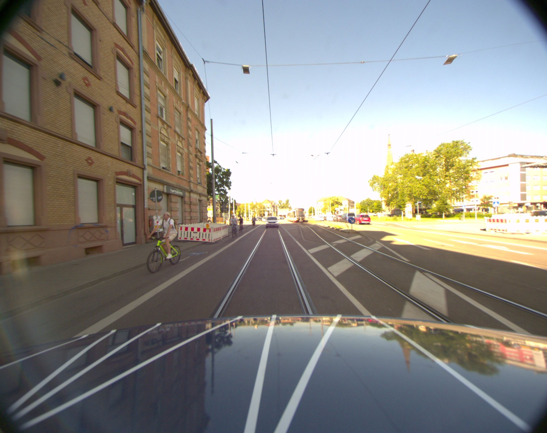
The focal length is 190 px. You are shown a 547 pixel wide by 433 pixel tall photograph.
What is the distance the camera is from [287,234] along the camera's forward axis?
16642 mm

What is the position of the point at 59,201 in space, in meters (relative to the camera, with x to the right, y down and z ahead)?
(-7.73, -0.61, 6.90)

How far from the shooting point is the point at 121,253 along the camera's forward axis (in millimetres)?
9032

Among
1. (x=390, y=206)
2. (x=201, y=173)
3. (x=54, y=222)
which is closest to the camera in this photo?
(x=54, y=222)

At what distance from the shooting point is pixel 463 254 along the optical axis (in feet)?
24.5

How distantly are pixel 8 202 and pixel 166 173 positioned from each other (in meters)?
8.45

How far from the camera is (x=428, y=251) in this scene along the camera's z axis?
8.35 meters

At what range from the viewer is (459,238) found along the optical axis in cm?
1239

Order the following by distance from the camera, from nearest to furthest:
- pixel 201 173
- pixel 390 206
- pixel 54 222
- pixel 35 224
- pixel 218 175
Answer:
pixel 35 224 < pixel 54 222 < pixel 201 173 < pixel 218 175 < pixel 390 206

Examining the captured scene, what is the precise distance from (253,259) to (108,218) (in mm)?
7181

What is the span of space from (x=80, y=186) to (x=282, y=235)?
40.2 ft

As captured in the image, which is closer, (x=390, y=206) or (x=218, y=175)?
(x=218, y=175)

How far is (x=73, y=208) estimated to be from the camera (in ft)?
24.1

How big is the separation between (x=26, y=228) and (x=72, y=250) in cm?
147

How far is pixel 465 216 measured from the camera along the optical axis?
158ft

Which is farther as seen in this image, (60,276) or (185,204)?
(185,204)

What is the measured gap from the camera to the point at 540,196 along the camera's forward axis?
56999 millimetres

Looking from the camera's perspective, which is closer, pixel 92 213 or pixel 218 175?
pixel 92 213

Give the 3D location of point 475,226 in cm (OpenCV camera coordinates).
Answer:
(2196, 88, 2101)

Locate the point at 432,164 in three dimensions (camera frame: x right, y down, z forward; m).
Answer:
(37.31, -12.84, 45.37)

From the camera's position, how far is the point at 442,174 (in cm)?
4619

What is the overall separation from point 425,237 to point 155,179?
18.6m

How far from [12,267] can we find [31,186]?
256 cm
